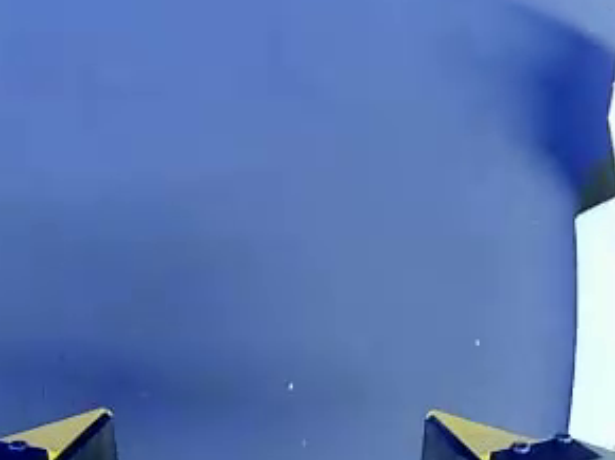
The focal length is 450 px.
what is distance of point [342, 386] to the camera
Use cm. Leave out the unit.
20.4
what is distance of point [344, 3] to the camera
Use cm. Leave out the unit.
25.3
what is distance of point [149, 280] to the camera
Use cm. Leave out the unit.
19.6
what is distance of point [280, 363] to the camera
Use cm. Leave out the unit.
20.1
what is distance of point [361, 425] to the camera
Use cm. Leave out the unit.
20.2
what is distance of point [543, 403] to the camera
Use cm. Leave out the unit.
22.5
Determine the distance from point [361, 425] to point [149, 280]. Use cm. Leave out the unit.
12.3
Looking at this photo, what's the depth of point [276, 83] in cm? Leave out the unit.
23.0
